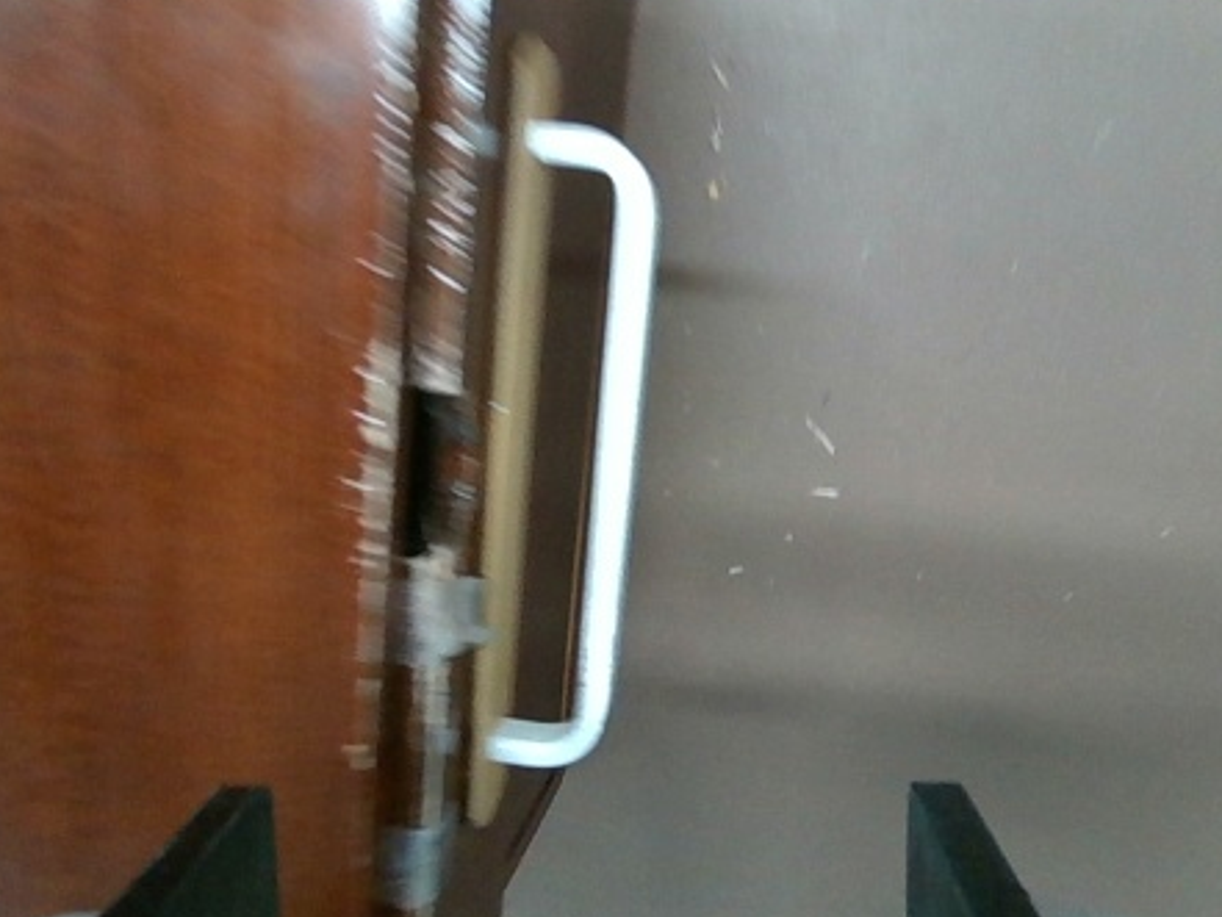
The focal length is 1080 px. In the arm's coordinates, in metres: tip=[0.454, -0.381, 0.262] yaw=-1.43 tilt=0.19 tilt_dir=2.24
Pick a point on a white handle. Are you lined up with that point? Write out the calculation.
White handle: at (561, 145)
Going straight down, the gripper lands at: (742, 449)
Offset right in the picture ≈ -0.030 m
Offset up in the picture ≈ 0.108 m
Picture right, in the arm's axes = (cos(yaw), sin(yaw)) = (cos(-1.43), sin(-1.43)) = (0.140, -0.990)
Picture up, in the arm's axes = (-sin(yaw), cos(yaw)) = (0.990, 0.140)
Move = offset right · picture right + offset up · picture up = -0.030 · (0.140, -0.990) + 0.108 · (0.990, 0.140) = (0.103, 0.045) m
Goal = tip + move = (0.454, -0.381) + (0.103, 0.045) = (0.557, -0.336) m
Length of the move = √(0.103² + 0.045²) = 0.112 m
Lined up (within 0.02 m)? 0.112 ≥ 0.02, so no
